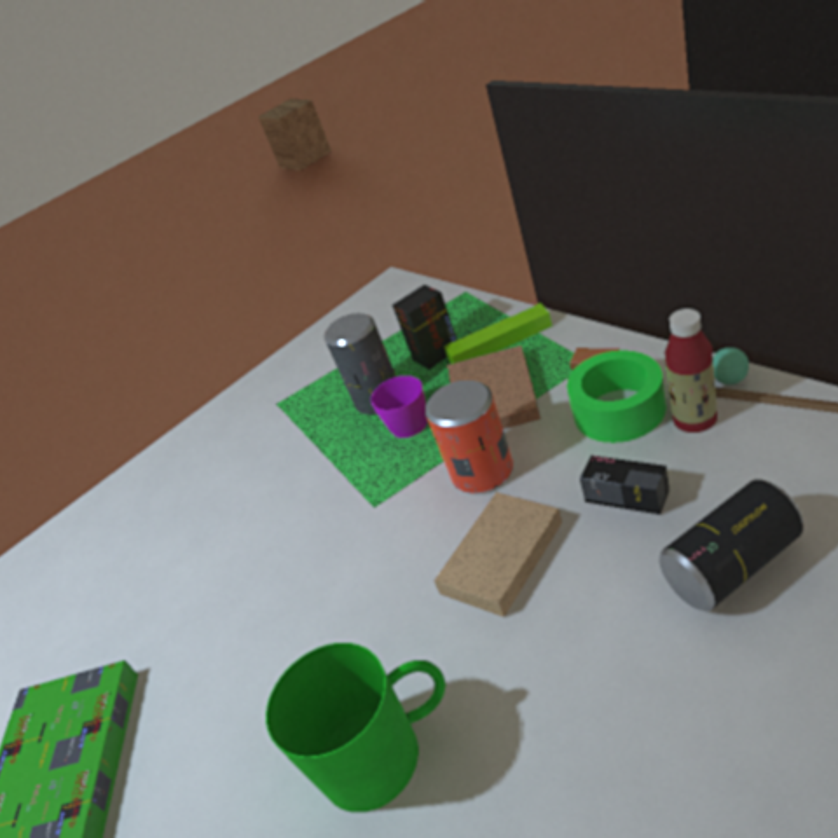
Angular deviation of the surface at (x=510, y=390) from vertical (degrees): 90
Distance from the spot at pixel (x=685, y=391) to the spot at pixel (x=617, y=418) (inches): 3.1
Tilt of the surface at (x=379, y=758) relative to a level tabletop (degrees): 87
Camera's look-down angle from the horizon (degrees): 37
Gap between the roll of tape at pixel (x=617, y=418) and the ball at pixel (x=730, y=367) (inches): 2.3
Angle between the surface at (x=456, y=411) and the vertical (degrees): 89
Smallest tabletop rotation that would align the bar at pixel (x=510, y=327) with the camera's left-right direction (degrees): 19
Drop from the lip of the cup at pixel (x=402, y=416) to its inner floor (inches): 1.9
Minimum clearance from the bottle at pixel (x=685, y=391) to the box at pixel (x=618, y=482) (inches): 3.5
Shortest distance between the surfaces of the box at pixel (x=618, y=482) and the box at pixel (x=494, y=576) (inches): 1.4
